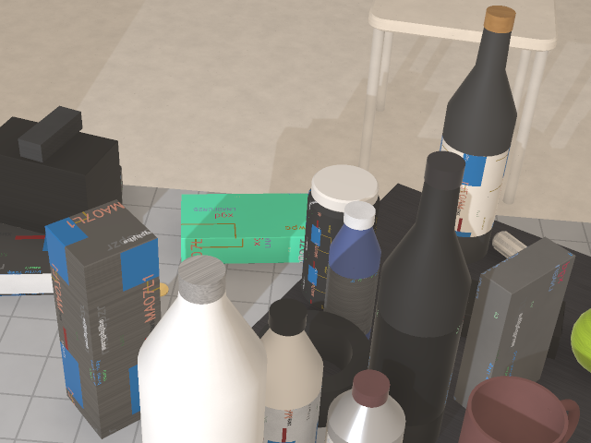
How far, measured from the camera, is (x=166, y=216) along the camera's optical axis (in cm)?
116.6

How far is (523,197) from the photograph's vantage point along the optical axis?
2474 mm

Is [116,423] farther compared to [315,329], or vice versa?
[315,329]

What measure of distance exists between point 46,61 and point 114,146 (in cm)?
200.3

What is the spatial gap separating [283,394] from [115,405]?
7.62 inches

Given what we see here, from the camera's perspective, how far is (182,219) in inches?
43.27

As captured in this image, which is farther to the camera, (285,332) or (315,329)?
(315,329)

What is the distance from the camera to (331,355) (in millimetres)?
974

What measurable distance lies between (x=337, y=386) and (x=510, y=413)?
0.518ft

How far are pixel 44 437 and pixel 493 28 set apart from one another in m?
0.593

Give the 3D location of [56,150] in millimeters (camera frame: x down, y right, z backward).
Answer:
(-77, -260, -1039)

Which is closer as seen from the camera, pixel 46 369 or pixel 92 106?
pixel 46 369

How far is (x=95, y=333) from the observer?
31.79 inches

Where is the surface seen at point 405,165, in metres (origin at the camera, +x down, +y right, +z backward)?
(-0.150, 0.297, -2.568)

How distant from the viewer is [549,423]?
0.832 m

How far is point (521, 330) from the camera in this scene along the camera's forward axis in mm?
882

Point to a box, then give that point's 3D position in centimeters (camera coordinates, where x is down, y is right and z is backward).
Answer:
[103, 309], at (7.4, -16.0, -79.9)

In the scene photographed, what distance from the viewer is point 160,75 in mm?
2902
